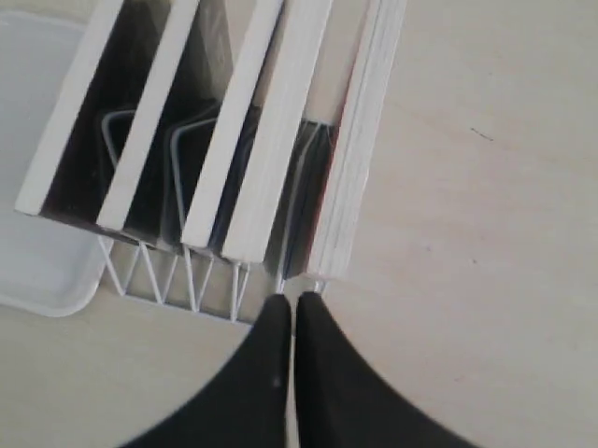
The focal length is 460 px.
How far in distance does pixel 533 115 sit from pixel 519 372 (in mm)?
229

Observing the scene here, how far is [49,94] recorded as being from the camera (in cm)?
43.7

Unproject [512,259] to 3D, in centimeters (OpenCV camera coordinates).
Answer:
(18.6, 4.7, 40.1)

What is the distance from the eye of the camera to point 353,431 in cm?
6.3

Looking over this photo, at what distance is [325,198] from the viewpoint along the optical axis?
197 millimetres

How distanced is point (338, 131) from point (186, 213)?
11.5 cm

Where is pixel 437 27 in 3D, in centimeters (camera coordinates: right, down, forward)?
(13.7, -17.3, 45.3)

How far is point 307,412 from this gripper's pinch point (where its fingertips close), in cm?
3.1

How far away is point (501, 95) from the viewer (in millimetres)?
435

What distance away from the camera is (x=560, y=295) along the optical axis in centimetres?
39.4

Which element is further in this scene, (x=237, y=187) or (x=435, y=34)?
(x=435, y=34)

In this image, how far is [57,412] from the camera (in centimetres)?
37.3

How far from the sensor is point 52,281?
1.295ft

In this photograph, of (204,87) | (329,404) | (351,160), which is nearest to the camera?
(329,404)

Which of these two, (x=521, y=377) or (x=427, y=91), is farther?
(x=427, y=91)

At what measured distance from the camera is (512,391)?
37.8cm

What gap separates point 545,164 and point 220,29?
1.024 ft

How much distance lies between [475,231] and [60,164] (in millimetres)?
332

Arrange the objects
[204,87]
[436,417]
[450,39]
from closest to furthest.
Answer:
[204,87] → [436,417] → [450,39]

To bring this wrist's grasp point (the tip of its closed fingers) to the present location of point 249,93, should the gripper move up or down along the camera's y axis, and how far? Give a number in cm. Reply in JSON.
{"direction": "up", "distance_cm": 8.2}

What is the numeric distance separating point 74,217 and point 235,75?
0.106m

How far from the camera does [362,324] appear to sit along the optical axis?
0.390 meters

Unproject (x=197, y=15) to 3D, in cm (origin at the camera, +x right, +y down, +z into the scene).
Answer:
(-4.9, -9.2, 22.6)

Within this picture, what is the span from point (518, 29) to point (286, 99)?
35.1 centimetres

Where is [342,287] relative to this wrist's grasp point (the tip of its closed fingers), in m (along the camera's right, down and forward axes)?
(0.039, 0.039, 0.277)

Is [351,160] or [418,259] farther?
[418,259]

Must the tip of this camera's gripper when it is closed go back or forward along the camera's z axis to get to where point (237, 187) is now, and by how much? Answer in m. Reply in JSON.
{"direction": "forward", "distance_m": 0.087}
